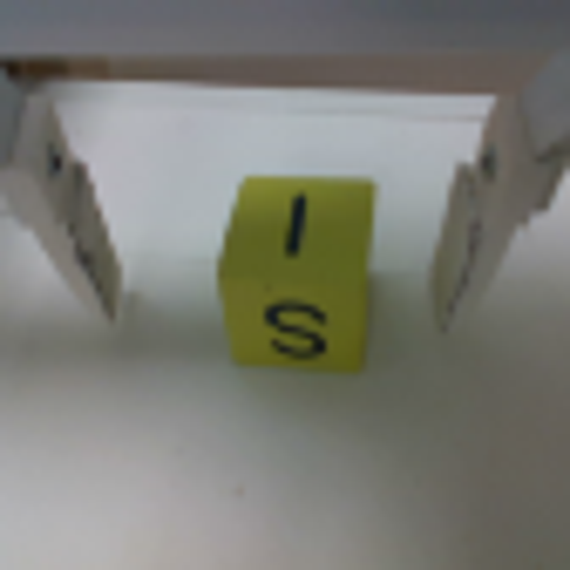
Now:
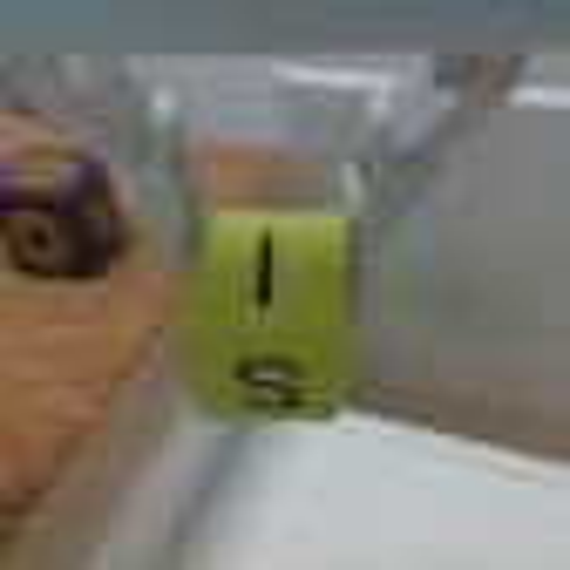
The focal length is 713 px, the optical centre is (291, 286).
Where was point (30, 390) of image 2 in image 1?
out of view
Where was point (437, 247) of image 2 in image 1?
out of view
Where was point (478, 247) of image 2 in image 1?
out of view
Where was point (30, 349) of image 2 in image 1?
out of view
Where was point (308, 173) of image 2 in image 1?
out of view
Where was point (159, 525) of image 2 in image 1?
out of view
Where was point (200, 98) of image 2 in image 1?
out of view
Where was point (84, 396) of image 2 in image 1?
out of view
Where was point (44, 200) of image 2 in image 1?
out of view
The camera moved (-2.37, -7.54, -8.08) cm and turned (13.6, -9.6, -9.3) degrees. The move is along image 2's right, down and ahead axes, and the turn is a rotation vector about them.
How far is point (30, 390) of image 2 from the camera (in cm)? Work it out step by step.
Match in image 1: out of view, so can't triangulate
Estimated depth ≈ 21.9 cm
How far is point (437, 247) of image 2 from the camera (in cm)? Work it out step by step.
Match in image 1: out of view, so can't triangulate
Estimated depth ≈ 36.8 cm
